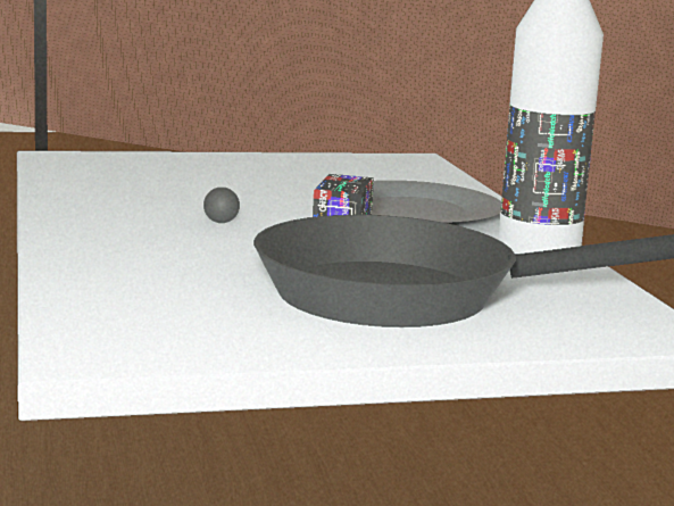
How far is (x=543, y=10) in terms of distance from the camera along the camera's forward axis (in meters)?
1.259

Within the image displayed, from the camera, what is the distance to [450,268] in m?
1.239

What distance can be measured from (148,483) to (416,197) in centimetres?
102.4

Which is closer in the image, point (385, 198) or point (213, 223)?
point (213, 223)

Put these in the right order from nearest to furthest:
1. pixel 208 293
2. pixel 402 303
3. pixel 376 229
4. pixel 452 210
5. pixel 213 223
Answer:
1. pixel 402 303
2. pixel 208 293
3. pixel 376 229
4. pixel 213 223
5. pixel 452 210

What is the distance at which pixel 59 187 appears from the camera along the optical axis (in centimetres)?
152.0

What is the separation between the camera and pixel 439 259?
1.250 metres

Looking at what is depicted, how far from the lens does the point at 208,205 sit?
1376 mm

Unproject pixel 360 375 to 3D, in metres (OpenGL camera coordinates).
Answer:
(0.019, -0.095, -0.987)

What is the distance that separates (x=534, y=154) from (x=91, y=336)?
50.0cm

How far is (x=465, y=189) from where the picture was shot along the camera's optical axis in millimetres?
1562

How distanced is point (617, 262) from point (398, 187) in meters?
0.461

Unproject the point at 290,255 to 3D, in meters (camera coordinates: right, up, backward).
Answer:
(-0.045, -0.002, -1.220)

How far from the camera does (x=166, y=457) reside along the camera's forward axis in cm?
244.5

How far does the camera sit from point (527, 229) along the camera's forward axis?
4.278 ft

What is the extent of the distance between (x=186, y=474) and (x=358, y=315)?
1.380m

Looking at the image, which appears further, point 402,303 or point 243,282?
point 243,282
